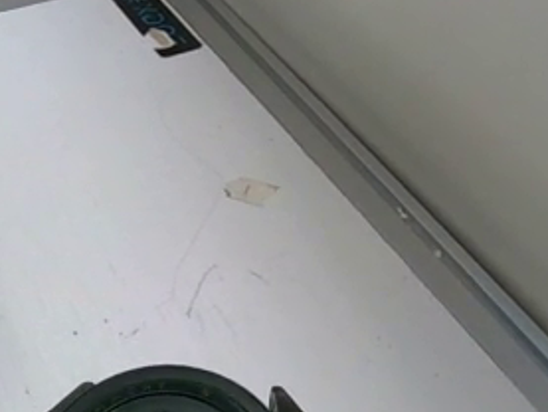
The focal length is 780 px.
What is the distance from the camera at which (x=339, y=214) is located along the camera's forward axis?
0.48m

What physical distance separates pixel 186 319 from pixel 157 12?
12.17 inches

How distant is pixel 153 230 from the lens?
0.46 metres

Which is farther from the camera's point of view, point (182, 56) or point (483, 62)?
point (182, 56)

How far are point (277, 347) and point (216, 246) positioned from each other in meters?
0.08

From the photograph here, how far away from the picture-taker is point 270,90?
0.58 metres

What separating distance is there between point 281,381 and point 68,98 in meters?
0.27

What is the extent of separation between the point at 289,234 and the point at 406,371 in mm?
112

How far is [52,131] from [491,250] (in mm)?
292

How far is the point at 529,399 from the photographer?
0.40 meters

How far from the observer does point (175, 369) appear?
0.10 m

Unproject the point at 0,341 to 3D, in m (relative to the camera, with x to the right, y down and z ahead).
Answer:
(-0.144, 0.071, 0.394)

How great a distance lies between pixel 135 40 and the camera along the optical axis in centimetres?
60.5

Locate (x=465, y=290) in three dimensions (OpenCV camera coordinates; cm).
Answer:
(11.3, 5.1, 46.7)

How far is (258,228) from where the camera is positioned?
469mm

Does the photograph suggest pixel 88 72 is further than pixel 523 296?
Yes

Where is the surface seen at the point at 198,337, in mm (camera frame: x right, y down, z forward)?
(-40, 70, 406)

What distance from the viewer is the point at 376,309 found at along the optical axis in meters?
0.43

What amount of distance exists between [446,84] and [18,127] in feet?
0.91

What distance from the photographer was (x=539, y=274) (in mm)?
448

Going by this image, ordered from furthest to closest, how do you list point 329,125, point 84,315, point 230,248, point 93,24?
point 93,24 → point 329,125 → point 230,248 → point 84,315

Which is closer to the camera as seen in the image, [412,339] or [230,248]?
[412,339]

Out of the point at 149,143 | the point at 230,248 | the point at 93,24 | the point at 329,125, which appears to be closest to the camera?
the point at 230,248
